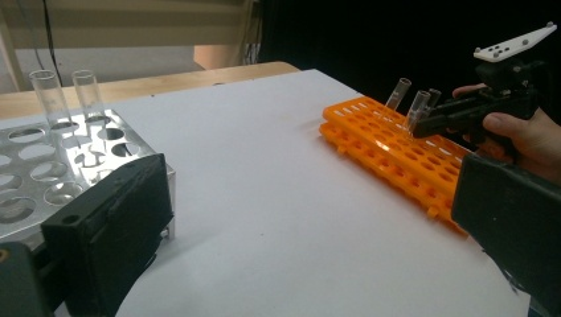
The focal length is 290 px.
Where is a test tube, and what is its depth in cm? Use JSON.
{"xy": [45, 82], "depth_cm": 19.7}
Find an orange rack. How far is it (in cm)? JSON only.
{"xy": [417, 163], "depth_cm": 34.2}
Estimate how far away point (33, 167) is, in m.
0.181
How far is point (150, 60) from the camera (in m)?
2.201
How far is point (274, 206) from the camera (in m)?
0.304
